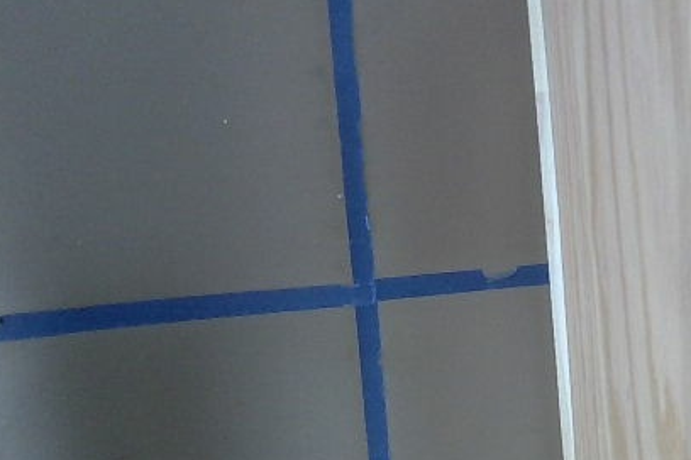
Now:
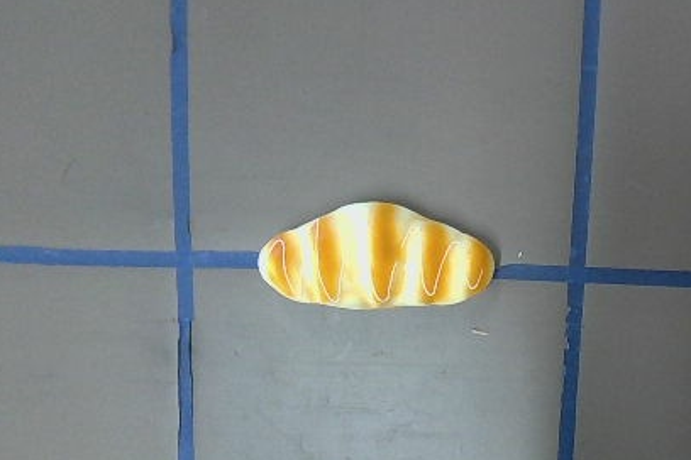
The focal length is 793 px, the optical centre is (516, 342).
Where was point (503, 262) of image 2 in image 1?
out of view
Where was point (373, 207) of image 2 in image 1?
out of view
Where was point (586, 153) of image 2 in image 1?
out of view
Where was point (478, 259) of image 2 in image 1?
out of view
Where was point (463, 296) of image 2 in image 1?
out of view
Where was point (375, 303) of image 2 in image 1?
out of view
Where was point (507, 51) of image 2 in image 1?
out of view
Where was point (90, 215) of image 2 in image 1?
out of view
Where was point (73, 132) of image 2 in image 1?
out of view
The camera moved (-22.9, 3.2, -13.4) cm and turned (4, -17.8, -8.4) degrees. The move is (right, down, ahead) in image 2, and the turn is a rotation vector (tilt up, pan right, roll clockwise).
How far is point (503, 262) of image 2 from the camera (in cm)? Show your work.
Match in image 1: out of view, so can't triangulate
Depth ≈ 47.7 cm
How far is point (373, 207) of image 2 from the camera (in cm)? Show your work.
Match in image 1: out of view, so can't triangulate
Depth ≈ 44.8 cm
